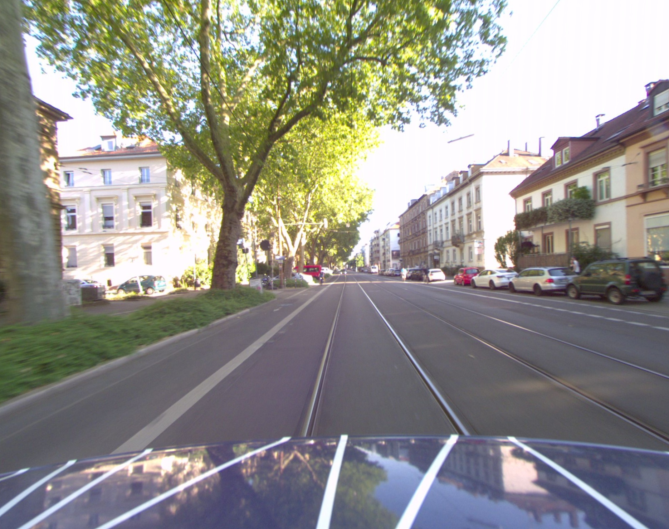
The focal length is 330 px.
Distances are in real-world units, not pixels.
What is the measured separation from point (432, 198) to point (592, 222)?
38.3 meters

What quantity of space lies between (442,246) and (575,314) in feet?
137

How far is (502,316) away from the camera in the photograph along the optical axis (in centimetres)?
1037

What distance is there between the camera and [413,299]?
55.1 ft

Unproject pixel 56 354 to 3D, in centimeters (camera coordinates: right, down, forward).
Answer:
(-439, 143, 527)

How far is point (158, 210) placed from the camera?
30574mm

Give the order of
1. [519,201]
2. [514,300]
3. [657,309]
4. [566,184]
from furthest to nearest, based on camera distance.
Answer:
[519,201] > [566,184] > [514,300] > [657,309]

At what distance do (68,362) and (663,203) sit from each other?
2402cm

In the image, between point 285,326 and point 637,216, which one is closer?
point 285,326

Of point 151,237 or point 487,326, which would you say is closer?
point 487,326

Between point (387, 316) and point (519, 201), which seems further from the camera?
point (519, 201)

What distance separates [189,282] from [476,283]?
24.7m

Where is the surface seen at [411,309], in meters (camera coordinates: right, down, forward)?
(3.09, 1.80, 12.88)

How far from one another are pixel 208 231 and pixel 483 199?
3249 cm

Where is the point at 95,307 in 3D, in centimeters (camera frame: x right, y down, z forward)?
(-1177, 213, 1646)

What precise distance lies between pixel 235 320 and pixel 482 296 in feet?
44.7

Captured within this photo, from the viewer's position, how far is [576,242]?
2240 centimetres

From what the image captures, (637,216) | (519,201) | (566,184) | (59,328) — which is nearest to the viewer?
(59,328)

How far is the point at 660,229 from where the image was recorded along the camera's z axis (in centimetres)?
1620

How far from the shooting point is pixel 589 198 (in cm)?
2086

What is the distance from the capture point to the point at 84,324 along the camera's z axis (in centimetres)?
650

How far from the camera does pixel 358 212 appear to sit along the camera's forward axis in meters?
48.3

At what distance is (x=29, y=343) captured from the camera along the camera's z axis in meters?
5.68
